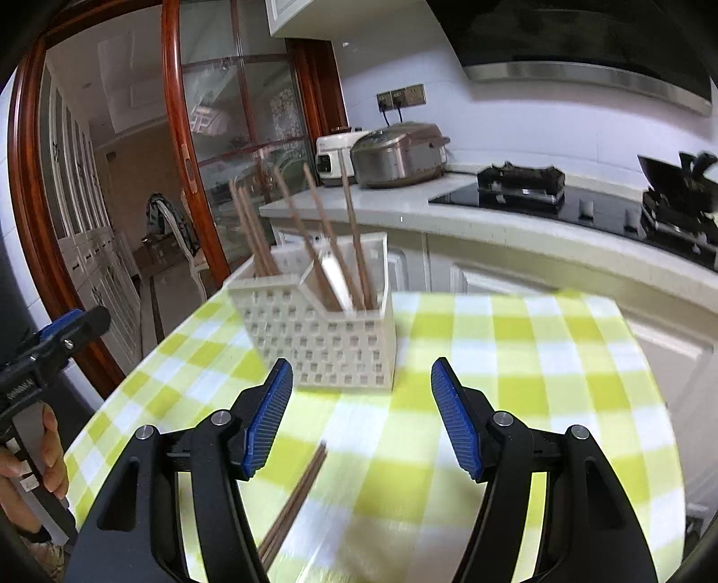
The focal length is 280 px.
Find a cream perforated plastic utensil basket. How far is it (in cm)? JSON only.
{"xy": [335, 351], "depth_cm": 26.1}
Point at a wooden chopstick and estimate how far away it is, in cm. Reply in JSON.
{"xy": [355, 294], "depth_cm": 28.0}
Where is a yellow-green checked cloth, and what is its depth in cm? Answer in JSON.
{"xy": [390, 511], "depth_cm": 17.3}
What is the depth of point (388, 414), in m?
0.263
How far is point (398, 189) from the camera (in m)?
0.796
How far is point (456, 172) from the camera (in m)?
0.970
